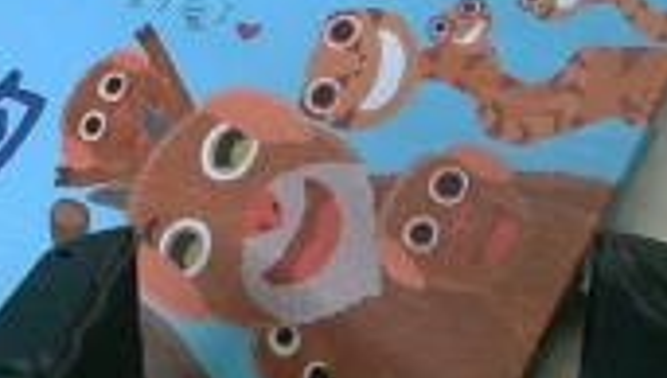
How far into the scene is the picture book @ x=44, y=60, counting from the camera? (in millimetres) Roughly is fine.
157
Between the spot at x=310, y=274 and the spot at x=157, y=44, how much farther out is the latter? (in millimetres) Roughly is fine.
32
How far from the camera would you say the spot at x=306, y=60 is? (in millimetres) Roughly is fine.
130
